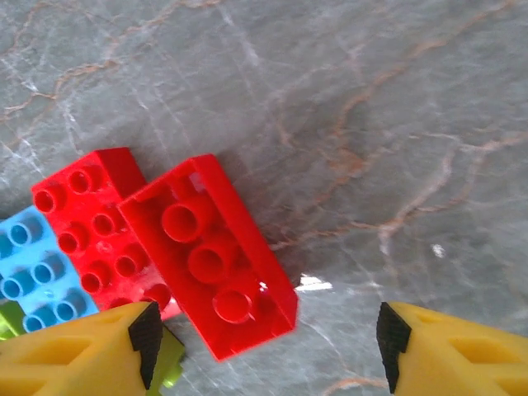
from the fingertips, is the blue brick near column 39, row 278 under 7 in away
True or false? True
